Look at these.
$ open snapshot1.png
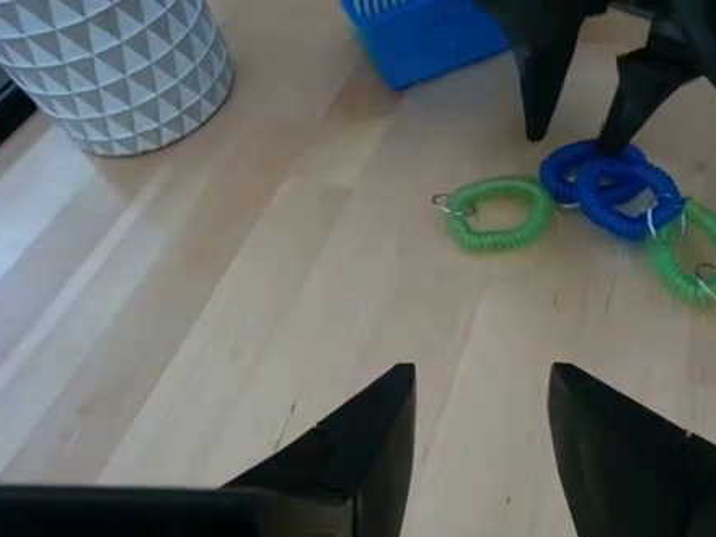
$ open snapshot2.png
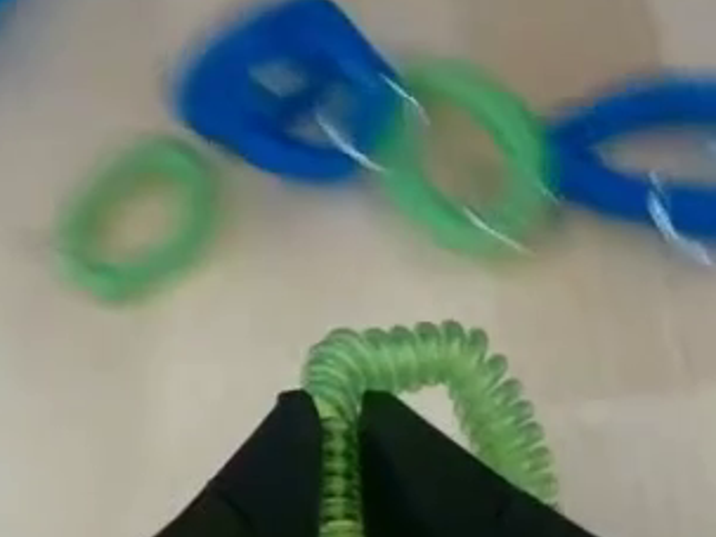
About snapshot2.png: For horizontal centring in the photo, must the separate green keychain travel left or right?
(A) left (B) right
(B)
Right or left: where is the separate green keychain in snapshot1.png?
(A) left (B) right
(B)
